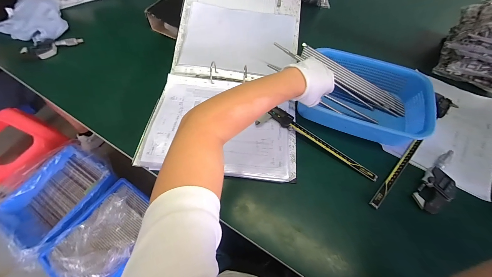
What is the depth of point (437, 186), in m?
0.411
